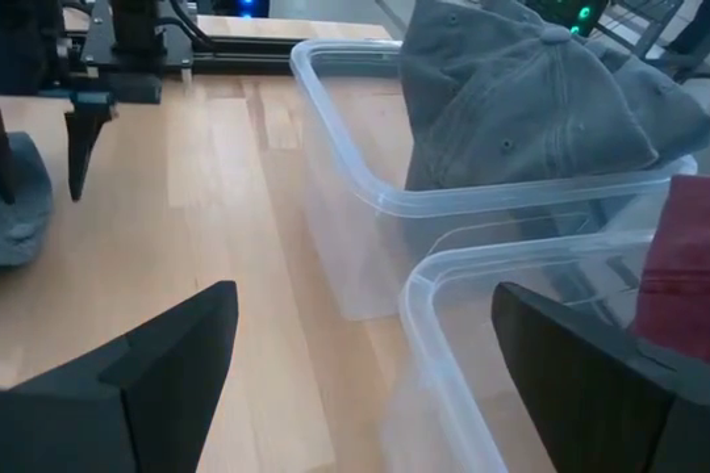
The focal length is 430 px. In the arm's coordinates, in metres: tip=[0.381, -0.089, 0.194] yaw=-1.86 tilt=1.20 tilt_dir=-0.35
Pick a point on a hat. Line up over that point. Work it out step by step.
Hat: pixel (693, 300)
Going straight down, the gripper lands: below the picture
Error right in the picture ≈ 0.163 m
Error up in the picture ≈ 0.057 m
Picture right, in the arm's axes = (cos(yaw), sin(yaw)) = (cos(-1.86), sin(-1.86)) = (-0.285, -0.958)
Picture up, in the arm's axes = (-sin(yaw), cos(yaw)) = (0.958, -0.285)
Move = error right * picture right + error up * picture up = 0.163 * (-0.285, -0.958) + 0.057 * (0.958, -0.285) = (0.008, -0.172) m
Target = tip + move = (0.381, -0.089) + (0.008, -0.172) = (0.389, -0.261) m
Distance to move = sqrt(0.008^2 + (-0.172)^2) = 0.172 m
Already lined up (within 0.02 m)? 0.172 >= 0.02, so no
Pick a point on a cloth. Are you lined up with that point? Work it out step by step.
Cloth: pixel (538, 105)
Going straight down, the gripper lands: below the picture
Error right in the picture ≈ 0.116 m
Error up in the picture ≈ 0.178 m
Picture right, in the arm's axes = (cos(yaw), sin(yaw)) = (cos(-1.86), sin(-1.86)) = (-0.285, -0.958)
Picture up, in the arm's axes = (-sin(yaw), cos(yaw)) = (0.958, -0.285)
Move = error right * picture right + error up * picture up = 0.116 * (-0.285, -0.958) + 0.178 * (0.958, -0.285) = (0.137, -0.162) m
Target = tip + move = (0.381, -0.089) + (0.137, -0.162) = (0.518, -0.251) m
Distance to move = sqrt(0.137^2 + (-0.162)^2) = 0.212 m
Lined up (within 0.02 m)? 0.212 >= 0.02, so no
